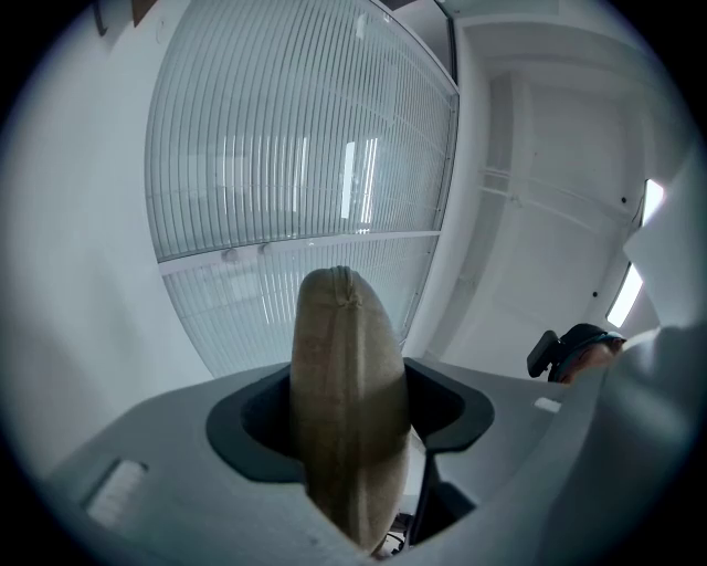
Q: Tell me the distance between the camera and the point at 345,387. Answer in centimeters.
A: roughly 6.9 cm
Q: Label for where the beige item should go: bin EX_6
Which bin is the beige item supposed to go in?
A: bin EX_6
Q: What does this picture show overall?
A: A fisheye view from a gripper holding a long beige item with a seam, in a white room with a ribbed glass panel and bright ceiling lights.
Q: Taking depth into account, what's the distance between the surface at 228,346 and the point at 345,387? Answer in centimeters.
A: roughly 64.7 cm
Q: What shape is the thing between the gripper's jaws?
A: Long with a rounded end
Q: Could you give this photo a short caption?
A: Beige item in a gripper
